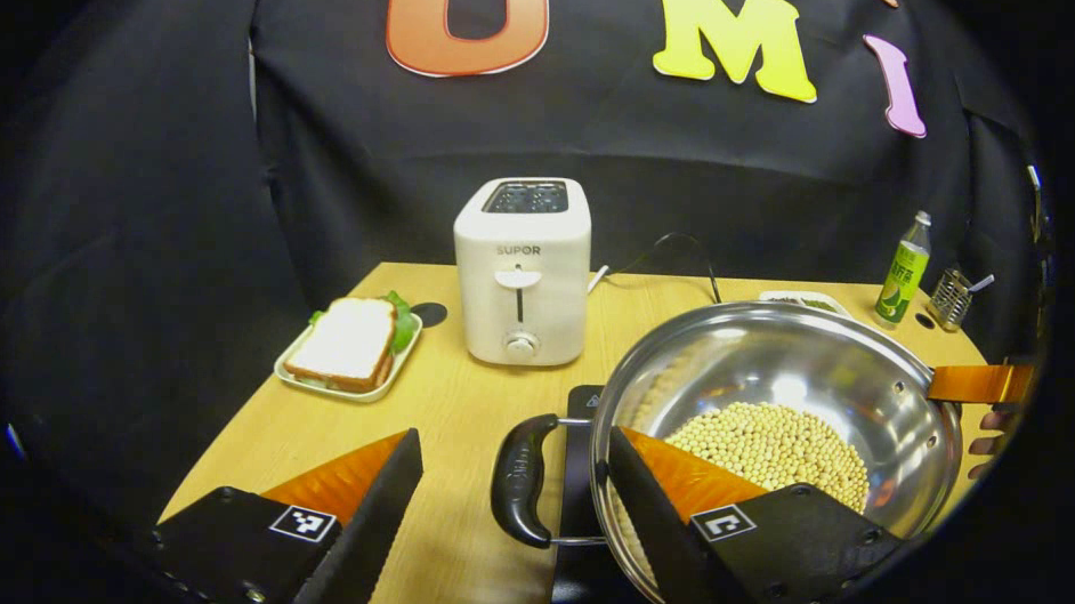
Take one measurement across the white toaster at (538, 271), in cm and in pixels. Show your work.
Actual size ≈ 10.7 cm
Opposite edges: (459, 271), (589, 271)
Size in the image = 589 - 459 = 130 px
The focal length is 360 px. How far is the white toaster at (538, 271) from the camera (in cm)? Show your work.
Distance from the camera = focal length · actual size / size in the image = 360 · 10.7 / 130 = 29.6 cm
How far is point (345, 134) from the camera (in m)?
0.507
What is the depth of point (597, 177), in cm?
54.0
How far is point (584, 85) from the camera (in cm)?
47.5
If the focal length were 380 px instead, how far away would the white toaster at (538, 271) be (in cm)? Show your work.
Distance from the camera = focal length · actual size / size in the image = 380 · 10.7 / 130 = 31.3 cm
